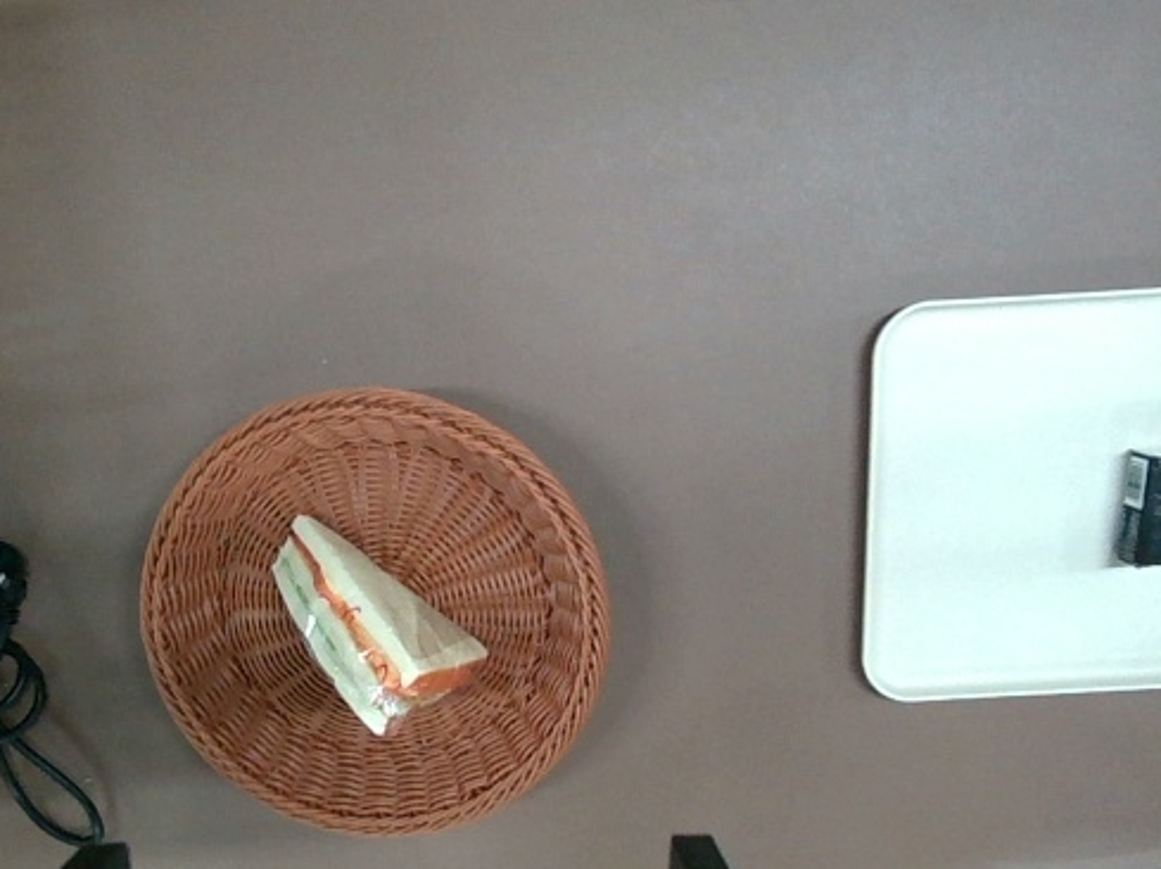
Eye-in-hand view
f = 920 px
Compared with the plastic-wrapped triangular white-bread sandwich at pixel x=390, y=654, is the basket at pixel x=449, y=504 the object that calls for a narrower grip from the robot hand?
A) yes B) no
B

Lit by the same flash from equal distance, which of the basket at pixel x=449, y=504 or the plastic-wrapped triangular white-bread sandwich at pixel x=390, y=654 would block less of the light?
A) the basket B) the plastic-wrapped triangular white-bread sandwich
B

